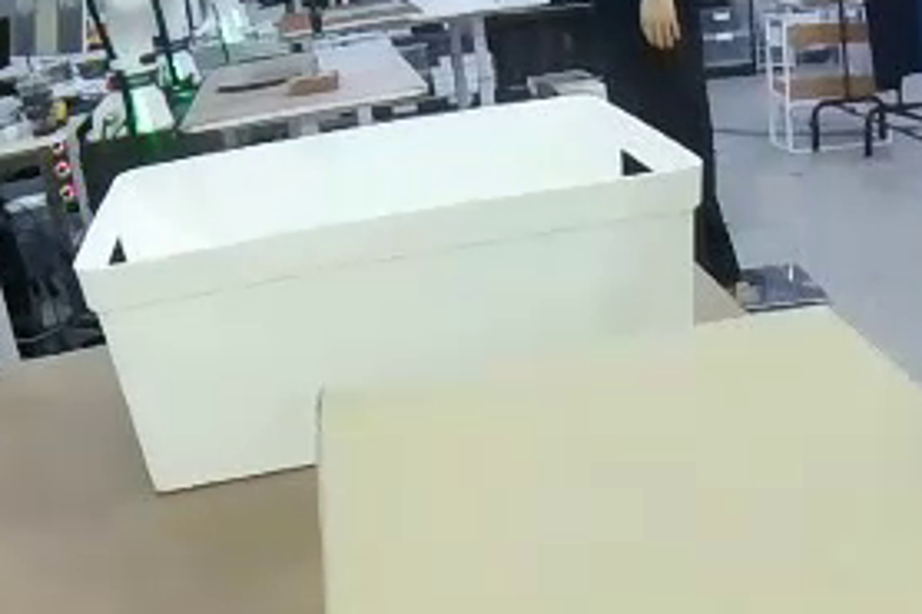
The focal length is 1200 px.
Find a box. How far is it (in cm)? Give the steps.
Pixel: (412, 250)
Edges: (108, 339), (691, 226)
Size in the image = sqrt((691 - 108)^2 + (339 - 226)^2) = 594 px
Actual size: about 32.8 cm
Distance = focal length * actual size / size in the image = 1200 * 32.8 / 594 = 66.3 cm
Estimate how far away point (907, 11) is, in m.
3.999
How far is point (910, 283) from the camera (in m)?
3.228
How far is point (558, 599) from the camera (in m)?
0.330
